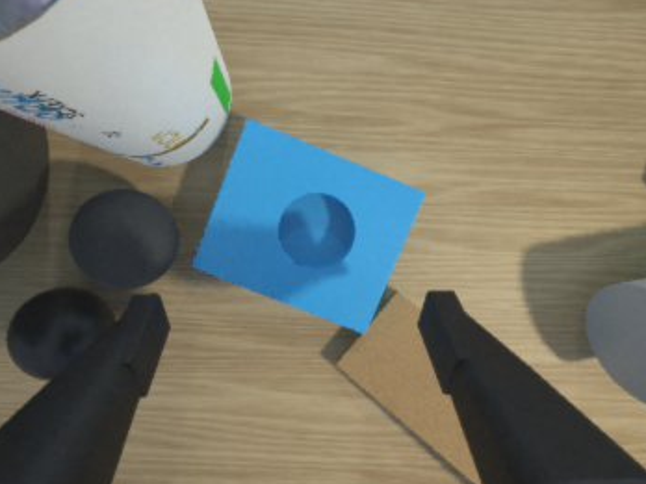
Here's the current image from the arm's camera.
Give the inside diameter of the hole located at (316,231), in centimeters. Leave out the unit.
3.4

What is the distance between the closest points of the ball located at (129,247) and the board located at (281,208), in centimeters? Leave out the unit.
0.7

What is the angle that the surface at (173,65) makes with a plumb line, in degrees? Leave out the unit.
0

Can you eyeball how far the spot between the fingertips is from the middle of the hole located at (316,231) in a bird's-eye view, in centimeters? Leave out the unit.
2.8

